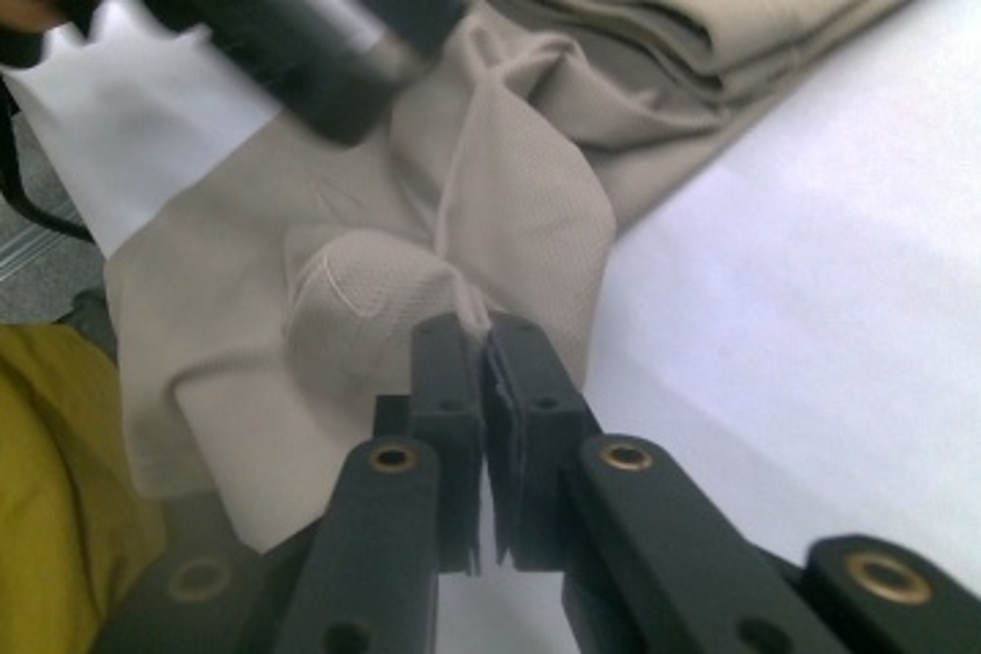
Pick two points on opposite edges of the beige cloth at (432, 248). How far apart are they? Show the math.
Actual size ≈ 17.8 cm
Endpoints: (126, 423), (699, 97)
Size in the image = sqrt((699 - 126)^2 + (423 - 97)^2) = 659 px
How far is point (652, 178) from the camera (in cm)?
15.5
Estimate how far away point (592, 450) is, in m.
0.069
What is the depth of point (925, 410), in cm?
11.6
